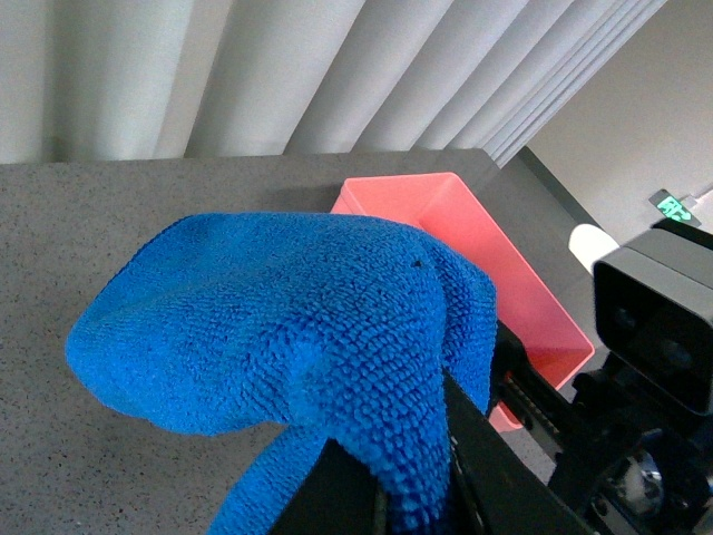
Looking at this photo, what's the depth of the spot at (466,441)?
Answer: About 7.1 cm.
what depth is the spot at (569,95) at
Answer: About 107.6 cm.
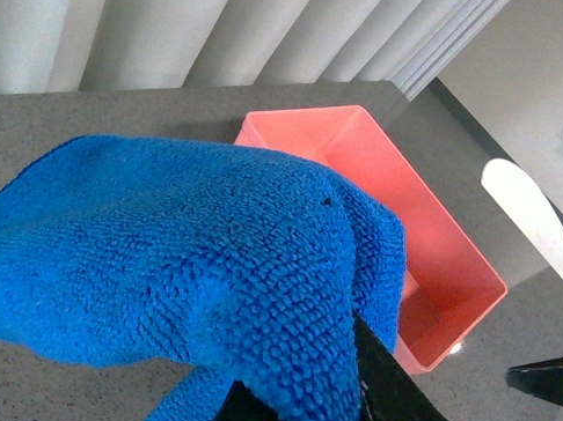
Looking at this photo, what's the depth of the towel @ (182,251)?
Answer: About 8.3 cm.
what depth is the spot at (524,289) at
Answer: About 86.5 cm.
